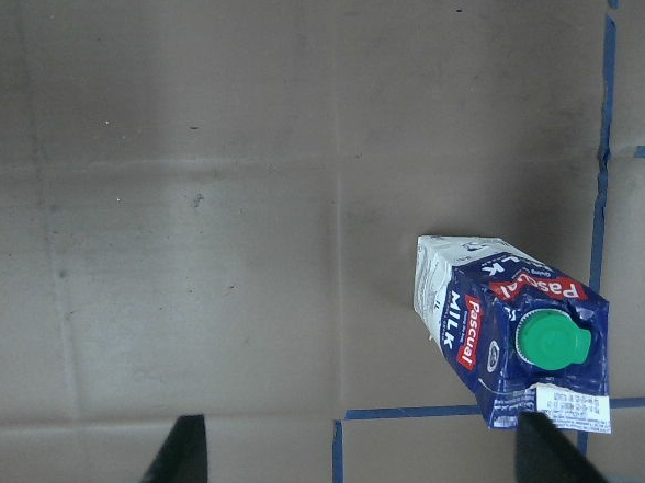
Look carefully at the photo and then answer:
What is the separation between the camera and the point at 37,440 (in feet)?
1.578

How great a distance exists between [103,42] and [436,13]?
10.79 inches

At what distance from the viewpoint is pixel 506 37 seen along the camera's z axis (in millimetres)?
425

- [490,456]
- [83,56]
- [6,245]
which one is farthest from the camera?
[490,456]

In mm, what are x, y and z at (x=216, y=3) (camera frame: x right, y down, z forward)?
(-86, -194, 414)

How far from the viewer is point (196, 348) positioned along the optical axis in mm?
468

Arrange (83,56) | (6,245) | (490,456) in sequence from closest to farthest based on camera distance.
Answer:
(83,56), (6,245), (490,456)

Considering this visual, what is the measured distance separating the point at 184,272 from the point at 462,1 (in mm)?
329

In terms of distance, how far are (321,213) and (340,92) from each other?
104mm

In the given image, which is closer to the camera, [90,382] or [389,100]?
[389,100]

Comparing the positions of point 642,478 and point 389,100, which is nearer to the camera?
point 389,100

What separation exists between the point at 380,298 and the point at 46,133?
322 mm

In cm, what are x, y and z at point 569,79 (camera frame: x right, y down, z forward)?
(21.0, -13.8, 43.3)

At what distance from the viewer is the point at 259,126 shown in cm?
43.3

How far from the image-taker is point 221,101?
0.428 metres

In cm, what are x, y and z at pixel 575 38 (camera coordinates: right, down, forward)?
(21.1, -17.0, 42.7)

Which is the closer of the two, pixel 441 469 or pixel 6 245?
pixel 6 245

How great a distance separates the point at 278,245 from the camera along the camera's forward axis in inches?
17.82

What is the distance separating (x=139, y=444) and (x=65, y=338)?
123 millimetres

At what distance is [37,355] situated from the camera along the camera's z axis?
1.526 ft

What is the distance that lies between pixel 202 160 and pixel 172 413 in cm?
23.9

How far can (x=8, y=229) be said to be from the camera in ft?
1.454

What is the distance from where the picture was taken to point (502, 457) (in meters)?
0.497
